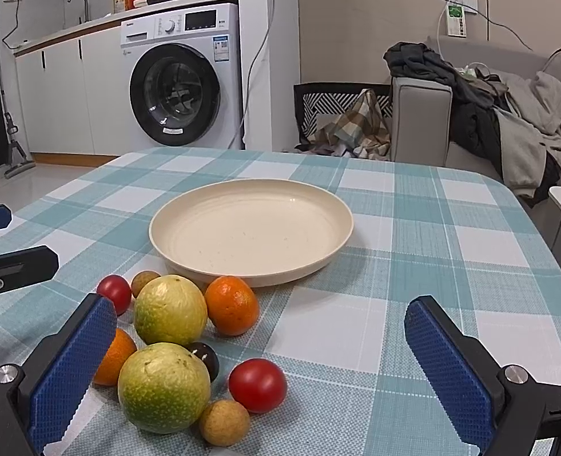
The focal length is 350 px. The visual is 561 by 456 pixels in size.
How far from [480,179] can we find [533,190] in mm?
685

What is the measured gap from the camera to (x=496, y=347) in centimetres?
20.7

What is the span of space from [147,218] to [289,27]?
1.453 meters

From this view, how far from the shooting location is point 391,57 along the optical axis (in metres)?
1.139

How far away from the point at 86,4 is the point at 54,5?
0.311 m

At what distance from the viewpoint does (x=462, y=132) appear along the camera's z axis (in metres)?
1.003

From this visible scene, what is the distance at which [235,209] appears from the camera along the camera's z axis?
39.7 cm

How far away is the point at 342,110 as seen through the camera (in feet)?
5.720

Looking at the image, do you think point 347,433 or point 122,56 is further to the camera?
point 122,56

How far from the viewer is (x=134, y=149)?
1661mm

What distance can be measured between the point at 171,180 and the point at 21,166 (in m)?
2.183

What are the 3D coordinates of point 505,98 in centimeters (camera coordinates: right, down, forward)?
(86.2, -46.7, 106.1)

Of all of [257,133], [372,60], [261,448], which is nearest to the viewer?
[261,448]

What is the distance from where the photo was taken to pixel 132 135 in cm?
165.1

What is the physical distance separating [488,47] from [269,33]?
106.5cm

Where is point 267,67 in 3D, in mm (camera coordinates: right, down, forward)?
(-46, -646, 1316)

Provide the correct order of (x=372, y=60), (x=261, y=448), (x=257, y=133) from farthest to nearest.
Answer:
(x=372, y=60), (x=257, y=133), (x=261, y=448)

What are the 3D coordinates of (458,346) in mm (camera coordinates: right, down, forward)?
(46, 31, 79)

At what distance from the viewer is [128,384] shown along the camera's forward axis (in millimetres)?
147

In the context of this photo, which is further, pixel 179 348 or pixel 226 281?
pixel 226 281

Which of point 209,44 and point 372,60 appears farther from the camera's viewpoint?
point 372,60

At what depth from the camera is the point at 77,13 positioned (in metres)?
1.896

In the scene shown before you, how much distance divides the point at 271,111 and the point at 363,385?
4.428 feet
